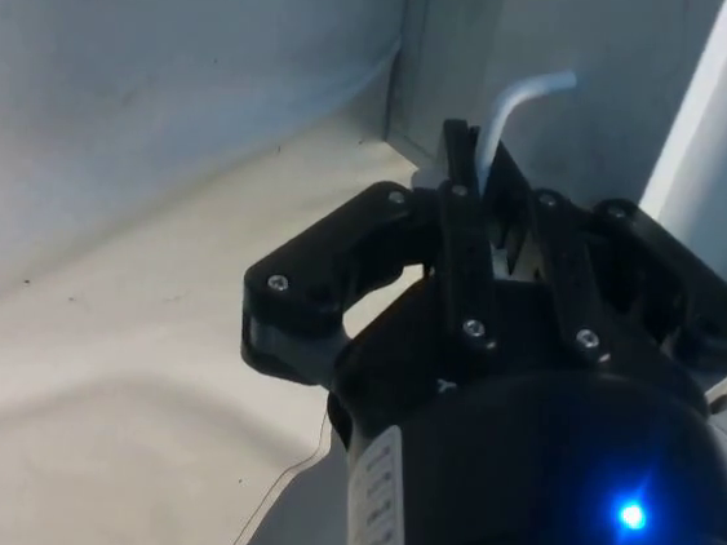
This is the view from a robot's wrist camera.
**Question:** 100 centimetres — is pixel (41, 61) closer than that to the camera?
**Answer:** yes

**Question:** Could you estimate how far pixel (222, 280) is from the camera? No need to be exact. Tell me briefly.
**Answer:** From where the picture was taken, pixel (222, 280) is about 59 centimetres away.

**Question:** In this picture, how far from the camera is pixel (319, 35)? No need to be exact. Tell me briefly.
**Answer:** Along the camera's viewing axis, pixel (319, 35) is 51 centimetres out.

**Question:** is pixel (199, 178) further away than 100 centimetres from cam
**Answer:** no

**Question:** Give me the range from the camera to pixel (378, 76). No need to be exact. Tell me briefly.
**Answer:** Along the camera's viewing axis, pixel (378, 76) is 56 centimetres out.

